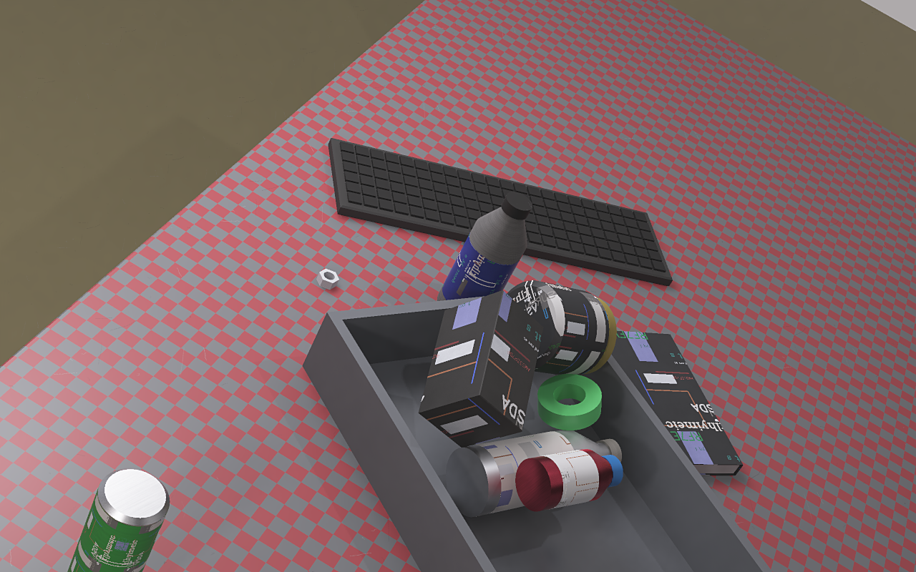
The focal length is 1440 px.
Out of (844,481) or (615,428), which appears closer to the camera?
(615,428)

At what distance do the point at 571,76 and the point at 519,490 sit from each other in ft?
3.012

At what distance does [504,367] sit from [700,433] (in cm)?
34.4

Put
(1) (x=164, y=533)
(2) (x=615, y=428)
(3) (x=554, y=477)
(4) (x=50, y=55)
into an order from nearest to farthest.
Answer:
(1) (x=164, y=533)
(3) (x=554, y=477)
(2) (x=615, y=428)
(4) (x=50, y=55)

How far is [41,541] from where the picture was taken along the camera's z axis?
1155 mm

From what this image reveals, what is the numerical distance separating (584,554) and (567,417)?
132 millimetres

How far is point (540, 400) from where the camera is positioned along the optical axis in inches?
55.87

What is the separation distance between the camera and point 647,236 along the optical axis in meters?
1.821

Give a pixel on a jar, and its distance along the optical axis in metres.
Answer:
(568, 327), 1.396 metres

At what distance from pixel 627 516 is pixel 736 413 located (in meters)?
0.266

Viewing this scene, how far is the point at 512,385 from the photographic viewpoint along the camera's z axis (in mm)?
1314

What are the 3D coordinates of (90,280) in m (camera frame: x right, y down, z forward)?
(-0.696, -0.010, 2.735)

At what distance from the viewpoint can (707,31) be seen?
240.5 cm

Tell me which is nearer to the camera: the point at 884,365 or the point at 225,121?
the point at 884,365

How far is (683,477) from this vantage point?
1422 millimetres

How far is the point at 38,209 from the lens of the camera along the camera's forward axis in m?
2.826

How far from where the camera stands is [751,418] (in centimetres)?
165.1

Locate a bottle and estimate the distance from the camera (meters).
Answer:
(566, 478), 1.307 meters

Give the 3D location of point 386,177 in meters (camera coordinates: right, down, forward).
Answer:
(-0.084, -0.127, 1.691)
